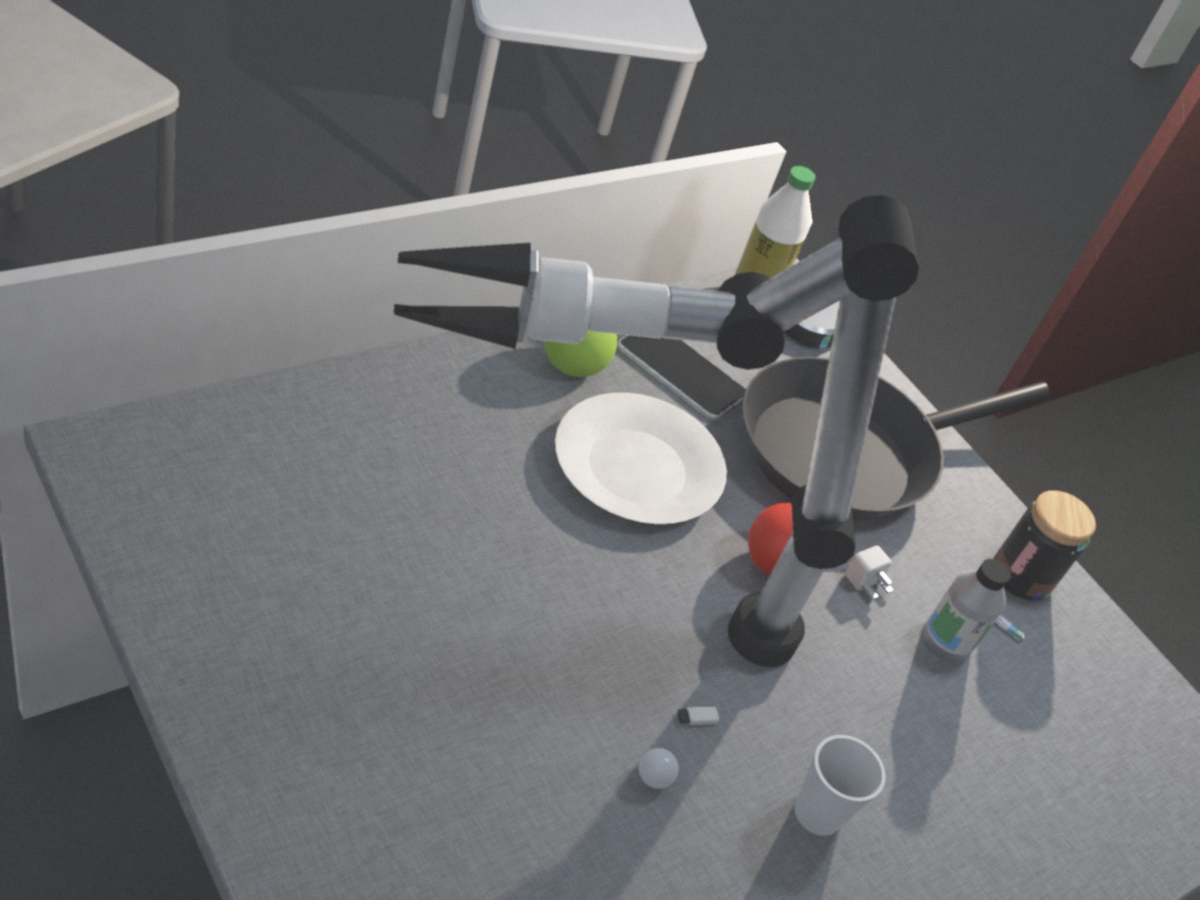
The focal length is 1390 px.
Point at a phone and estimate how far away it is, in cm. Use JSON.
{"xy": [685, 373], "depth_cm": 163.4}
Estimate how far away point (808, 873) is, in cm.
122.6
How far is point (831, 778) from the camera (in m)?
1.270
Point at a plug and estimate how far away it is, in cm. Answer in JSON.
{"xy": [698, 715], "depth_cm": 130.3}
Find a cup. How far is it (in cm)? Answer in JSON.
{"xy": [843, 774], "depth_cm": 126.2}
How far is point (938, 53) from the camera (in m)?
3.845
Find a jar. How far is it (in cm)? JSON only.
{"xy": [1045, 544], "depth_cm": 145.8}
